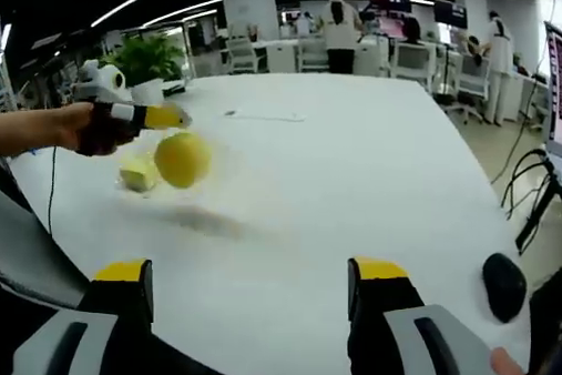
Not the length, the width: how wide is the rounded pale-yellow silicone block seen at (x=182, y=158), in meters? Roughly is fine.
around 0.07m
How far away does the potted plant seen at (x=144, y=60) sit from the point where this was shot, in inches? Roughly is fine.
around 32in
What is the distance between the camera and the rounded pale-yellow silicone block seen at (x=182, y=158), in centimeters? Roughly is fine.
around 30cm
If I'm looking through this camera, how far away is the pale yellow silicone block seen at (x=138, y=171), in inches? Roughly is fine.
around 17in
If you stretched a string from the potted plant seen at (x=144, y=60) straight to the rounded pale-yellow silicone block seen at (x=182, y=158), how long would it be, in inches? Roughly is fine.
around 28in
